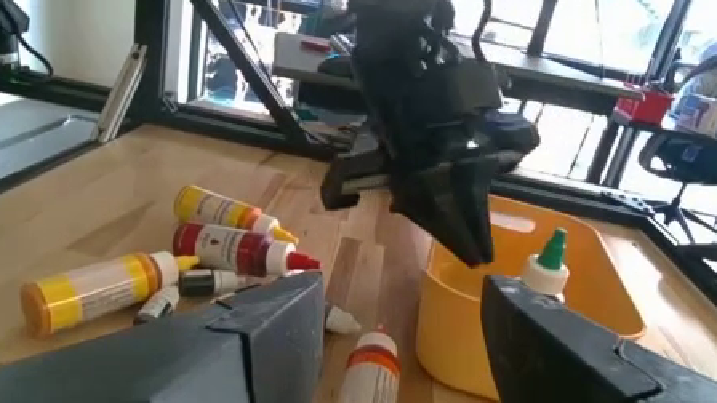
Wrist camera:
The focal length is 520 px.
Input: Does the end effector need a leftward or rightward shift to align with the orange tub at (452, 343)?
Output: Right.
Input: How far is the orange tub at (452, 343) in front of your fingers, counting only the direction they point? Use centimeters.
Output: 19.2 cm.
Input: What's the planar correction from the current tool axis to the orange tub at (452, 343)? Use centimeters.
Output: 5.0 cm to the right / 14.7 cm down.
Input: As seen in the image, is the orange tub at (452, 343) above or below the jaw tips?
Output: Below.
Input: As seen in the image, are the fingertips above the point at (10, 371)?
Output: Yes.
